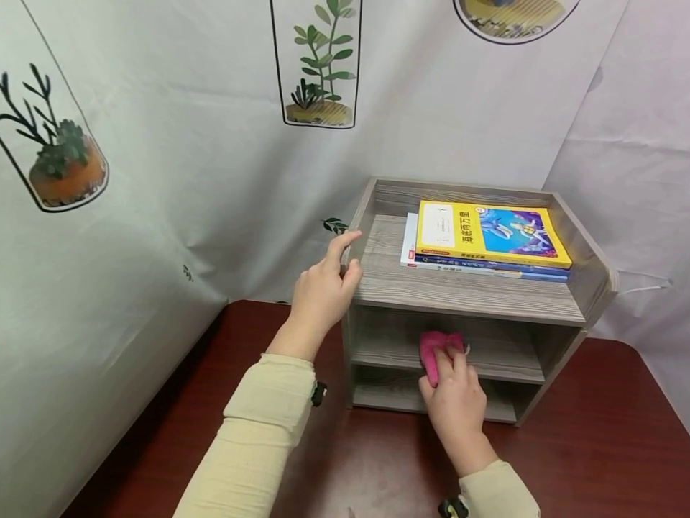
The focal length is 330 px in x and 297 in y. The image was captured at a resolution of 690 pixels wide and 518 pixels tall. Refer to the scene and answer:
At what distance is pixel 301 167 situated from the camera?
0.579 metres

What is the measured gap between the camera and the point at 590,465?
49.1 centimetres

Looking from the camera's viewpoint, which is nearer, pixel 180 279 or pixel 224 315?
pixel 180 279

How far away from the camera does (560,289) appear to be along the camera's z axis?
16.76 inches

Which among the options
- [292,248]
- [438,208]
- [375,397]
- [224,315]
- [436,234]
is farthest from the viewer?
[224,315]

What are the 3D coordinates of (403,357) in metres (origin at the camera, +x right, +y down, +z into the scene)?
(0.093, 0.175, 0.520)

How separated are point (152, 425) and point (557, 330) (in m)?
0.682

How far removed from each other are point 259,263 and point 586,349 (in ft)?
2.557

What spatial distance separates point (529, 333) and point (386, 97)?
485 mm

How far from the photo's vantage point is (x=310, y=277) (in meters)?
0.393

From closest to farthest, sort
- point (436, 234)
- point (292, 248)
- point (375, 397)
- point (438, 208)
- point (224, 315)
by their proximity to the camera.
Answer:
point (436, 234) < point (438, 208) < point (375, 397) < point (292, 248) < point (224, 315)

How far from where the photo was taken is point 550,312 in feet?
1.284

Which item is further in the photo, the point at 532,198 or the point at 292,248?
the point at 292,248

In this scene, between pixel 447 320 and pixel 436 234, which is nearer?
pixel 436 234

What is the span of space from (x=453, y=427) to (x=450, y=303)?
166 mm

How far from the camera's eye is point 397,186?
580mm

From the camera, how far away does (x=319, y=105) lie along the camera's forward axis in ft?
1.665

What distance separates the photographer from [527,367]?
19.26 inches

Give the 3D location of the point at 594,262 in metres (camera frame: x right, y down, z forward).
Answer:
(0.308, 0.005, 0.372)

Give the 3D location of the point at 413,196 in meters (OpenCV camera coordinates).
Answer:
(0.123, -0.125, 0.581)

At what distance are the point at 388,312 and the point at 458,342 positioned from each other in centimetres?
15.3

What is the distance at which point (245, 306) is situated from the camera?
844 mm

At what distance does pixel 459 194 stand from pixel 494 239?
128mm
